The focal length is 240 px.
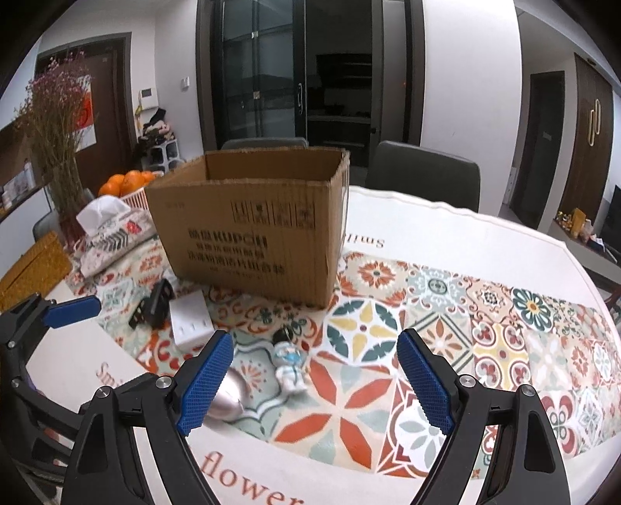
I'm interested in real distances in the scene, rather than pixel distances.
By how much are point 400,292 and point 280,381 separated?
19.1 cm

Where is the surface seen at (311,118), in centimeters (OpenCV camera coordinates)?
(-3.7, -207.3, 286.3)

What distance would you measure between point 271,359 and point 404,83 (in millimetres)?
1615

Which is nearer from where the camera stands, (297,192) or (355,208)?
(297,192)

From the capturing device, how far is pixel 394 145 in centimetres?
68.5

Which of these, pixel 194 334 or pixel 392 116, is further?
pixel 392 116

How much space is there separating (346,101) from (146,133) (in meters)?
2.54

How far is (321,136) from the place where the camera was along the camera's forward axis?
9.945 ft

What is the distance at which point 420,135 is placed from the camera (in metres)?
1.09

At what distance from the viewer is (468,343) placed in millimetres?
226

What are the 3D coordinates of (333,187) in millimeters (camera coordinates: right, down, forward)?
(17, -68, 196)

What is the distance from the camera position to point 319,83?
2620 mm

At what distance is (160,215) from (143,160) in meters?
2.04

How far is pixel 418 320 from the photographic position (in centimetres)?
26.0

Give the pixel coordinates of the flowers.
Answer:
[58,117]

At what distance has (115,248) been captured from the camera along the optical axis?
13.60 inches

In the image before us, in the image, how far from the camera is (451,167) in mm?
622

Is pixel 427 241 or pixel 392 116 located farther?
pixel 392 116
